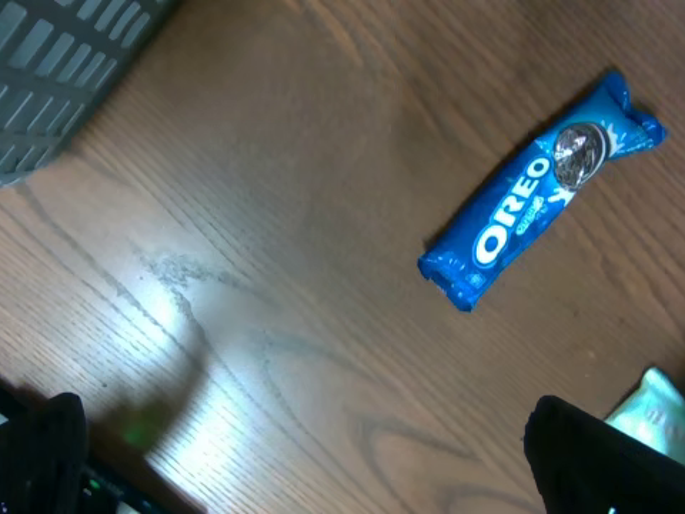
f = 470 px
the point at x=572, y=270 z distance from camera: 15.2 inches
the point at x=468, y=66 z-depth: 13.9 inches
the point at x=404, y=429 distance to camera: 15.6 inches
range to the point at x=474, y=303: 14.5 inches
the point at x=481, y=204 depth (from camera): 13.8 inches
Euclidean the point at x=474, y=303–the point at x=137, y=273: 10.5 inches
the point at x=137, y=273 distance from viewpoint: 14.1 inches
